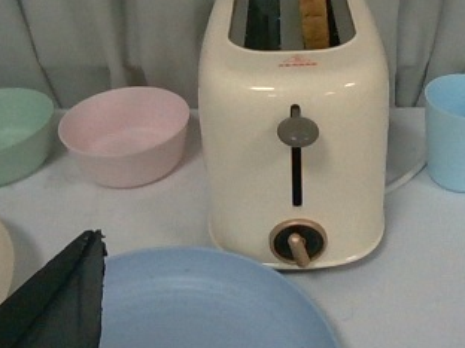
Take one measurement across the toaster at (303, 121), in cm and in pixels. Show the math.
Actual size ≈ 12.0 cm
Endpoints: (200, 121), (388, 121)
Apparent size = 388 − 200 = 188 px
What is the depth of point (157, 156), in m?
0.502
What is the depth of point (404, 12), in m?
0.549
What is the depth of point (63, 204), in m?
0.502
